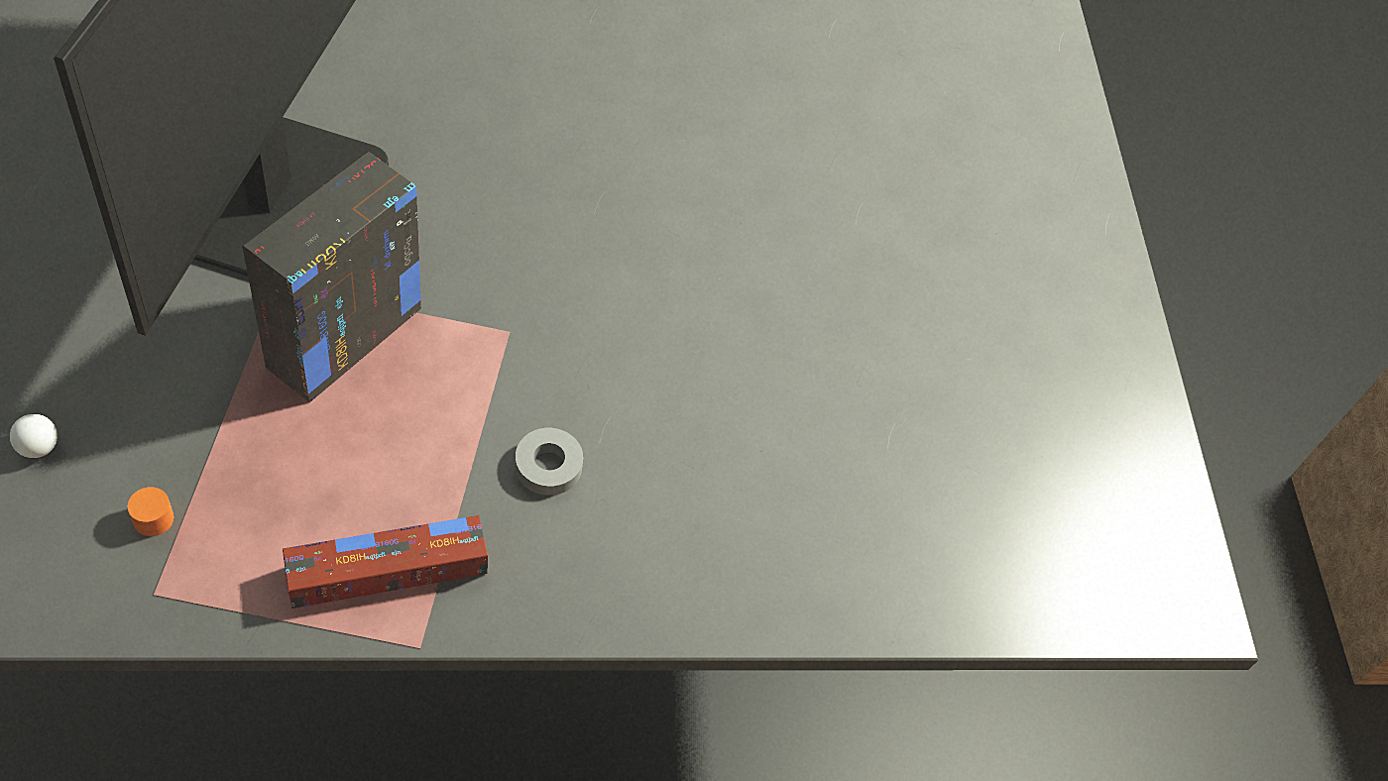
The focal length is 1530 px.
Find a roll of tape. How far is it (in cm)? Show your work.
Location: (543, 477)
Edge pixels: (515, 461), (582, 461)
Size in the image = 582 - 515 = 67 px
True size: about 6.8 cm
Depth = focal length * true size / size in the image = 1530 * 6.8 / 67 = 155.3 cm
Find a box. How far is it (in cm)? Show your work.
Location: (336, 275)
Edge pixels: (260, 337), (417, 205)
Size in the image = sqrt((417 - 260)^2 + (337 - 205)^2) = 205 px
True size: about 20.6 cm
Depth = focal length * true size / size in the image = 1530 * 20.6 / 205 = 153.7 cm
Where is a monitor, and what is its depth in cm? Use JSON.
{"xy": [197, 129], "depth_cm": 141.7}
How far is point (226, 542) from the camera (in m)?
1.480
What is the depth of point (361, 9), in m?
1.895
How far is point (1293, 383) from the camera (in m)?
2.956
